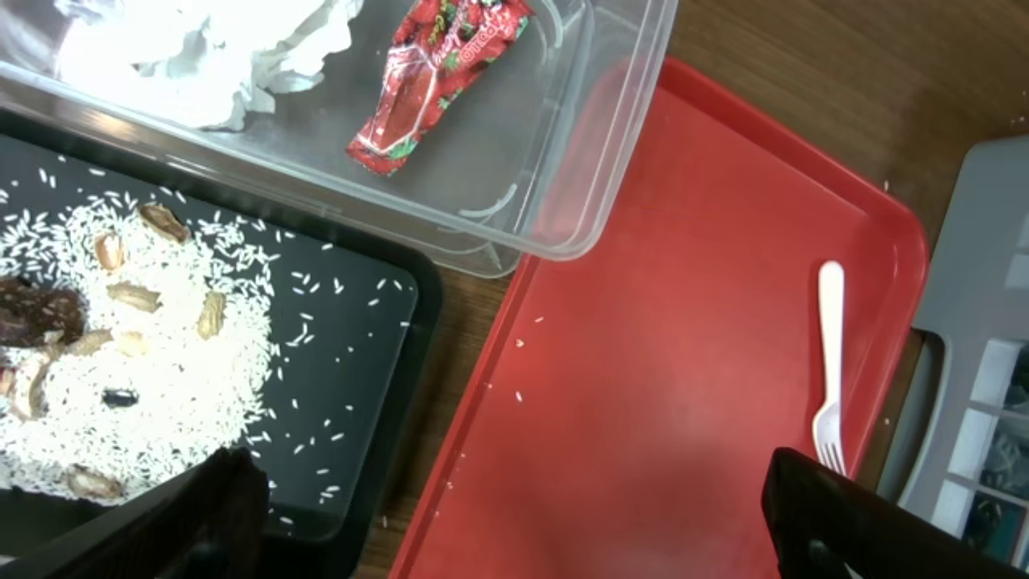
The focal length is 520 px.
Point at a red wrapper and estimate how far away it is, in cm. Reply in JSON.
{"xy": [455, 34], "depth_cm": 29.0}
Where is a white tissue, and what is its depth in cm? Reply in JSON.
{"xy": [187, 61], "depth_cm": 25.2}
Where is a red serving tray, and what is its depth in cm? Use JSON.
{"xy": [645, 386], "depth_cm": 34.7}
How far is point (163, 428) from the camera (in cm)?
26.9
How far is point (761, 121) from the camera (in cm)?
34.9
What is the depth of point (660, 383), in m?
0.35
